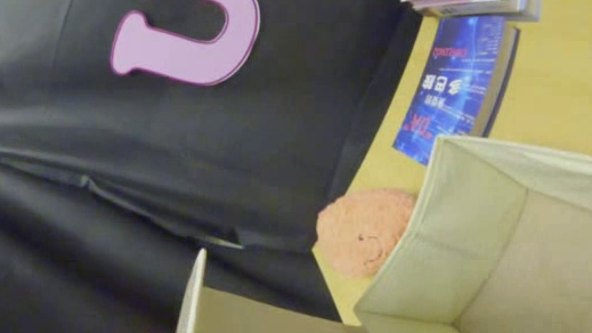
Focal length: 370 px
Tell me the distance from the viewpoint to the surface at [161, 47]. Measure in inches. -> 29.2
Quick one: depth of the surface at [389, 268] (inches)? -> 12.9
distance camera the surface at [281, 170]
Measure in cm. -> 88.8
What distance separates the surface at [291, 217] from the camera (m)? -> 0.926
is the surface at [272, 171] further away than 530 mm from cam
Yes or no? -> Yes
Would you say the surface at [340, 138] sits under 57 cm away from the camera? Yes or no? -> No
